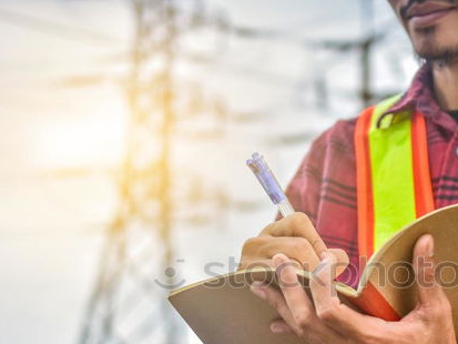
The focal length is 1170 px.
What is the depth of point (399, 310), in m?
0.95
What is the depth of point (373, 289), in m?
0.91
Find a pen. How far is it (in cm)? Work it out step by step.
Position in the image: (270, 183)
Edge pixels: (253, 153), (289, 214)
Span in pixels = sqrt((289 - 253)^2 + (214 - 153)^2) = 71 px
Physical span: about 6.4 cm
Distance from the camera = focal length * physical span / span in pixels = 1170 * 6.4 / 71 = 105.5 cm
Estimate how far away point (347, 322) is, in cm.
91.4
